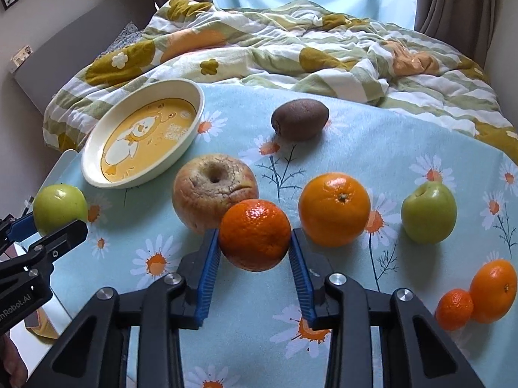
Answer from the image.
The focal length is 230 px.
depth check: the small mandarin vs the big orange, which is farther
the big orange
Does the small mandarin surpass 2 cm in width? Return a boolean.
true
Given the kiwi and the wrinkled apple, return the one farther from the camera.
the kiwi
